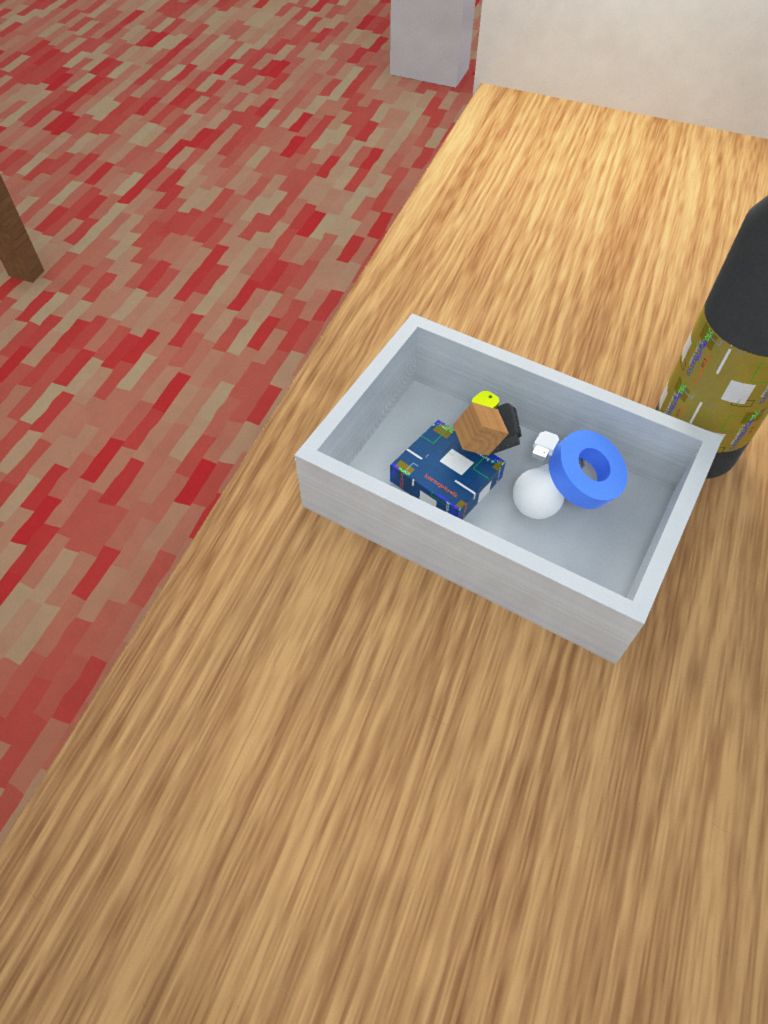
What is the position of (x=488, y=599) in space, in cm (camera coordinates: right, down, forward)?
(8.8, 7.3, 61.0)

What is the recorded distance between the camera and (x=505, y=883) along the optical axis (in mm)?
492

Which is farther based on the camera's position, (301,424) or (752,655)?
(301,424)

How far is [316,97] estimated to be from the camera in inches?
112.96

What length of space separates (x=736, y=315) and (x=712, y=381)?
0.064 m

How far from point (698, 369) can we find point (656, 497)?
0.407 feet

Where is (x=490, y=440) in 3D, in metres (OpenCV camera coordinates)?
(0.092, -0.062, 0.627)

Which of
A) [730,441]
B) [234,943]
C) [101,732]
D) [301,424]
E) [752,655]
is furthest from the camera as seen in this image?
[301,424]

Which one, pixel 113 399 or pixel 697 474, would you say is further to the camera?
pixel 113 399

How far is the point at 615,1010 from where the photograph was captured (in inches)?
17.83

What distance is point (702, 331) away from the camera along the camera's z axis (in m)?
0.585

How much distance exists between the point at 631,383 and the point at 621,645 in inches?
12.38

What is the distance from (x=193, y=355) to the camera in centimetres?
207.0

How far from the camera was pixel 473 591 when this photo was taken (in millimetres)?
614

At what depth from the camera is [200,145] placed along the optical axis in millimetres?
2673

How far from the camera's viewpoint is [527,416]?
0.700m

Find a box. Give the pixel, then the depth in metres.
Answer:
(445, 471), 0.650 metres

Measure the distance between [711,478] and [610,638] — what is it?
0.225 meters
